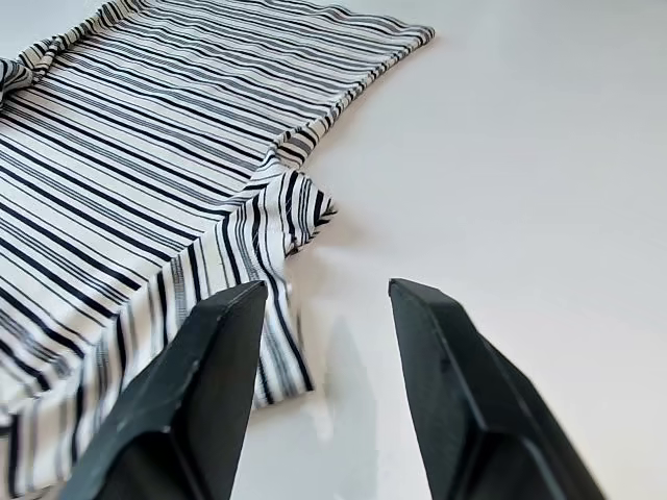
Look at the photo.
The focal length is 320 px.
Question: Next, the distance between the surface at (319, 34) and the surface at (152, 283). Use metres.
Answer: 0.28 metres

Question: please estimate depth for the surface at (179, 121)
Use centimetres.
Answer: 24 centimetres

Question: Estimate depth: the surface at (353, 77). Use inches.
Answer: 10 inches

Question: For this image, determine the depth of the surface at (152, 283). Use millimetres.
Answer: 162 millimetres

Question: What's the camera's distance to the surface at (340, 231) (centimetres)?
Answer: 18 centimetres

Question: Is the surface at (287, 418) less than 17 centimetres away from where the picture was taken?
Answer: yes

